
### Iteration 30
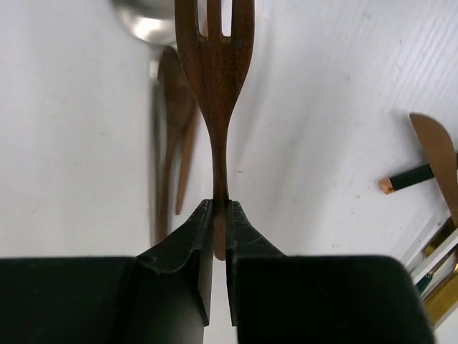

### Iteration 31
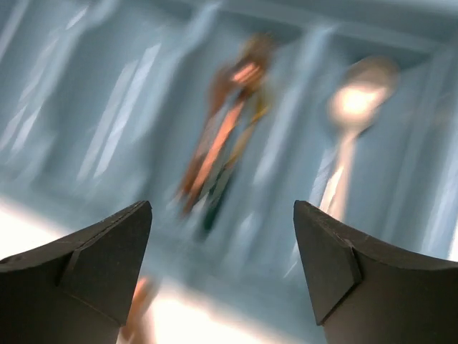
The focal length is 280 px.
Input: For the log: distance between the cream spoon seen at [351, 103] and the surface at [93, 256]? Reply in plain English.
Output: approx 26.4 centimeters
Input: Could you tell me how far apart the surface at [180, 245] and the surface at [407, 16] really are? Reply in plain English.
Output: Looks like 27.7 centimeters.
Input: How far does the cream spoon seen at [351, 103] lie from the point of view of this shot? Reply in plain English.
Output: Looks like 27.3 centimeters.
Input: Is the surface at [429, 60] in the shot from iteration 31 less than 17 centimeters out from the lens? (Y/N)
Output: N.
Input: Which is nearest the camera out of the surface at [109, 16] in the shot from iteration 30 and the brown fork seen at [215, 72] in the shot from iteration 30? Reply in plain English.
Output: The brown fork seen at [215, 72] in the shot from iteration 30.
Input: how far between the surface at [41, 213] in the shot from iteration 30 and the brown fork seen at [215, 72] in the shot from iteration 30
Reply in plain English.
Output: roughly 20.8 centimeters
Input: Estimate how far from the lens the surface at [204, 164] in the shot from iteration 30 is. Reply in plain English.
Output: 20.0 centimeters or so.
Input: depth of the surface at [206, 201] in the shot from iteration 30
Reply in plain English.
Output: Its depth is about 14.1 centimeters.
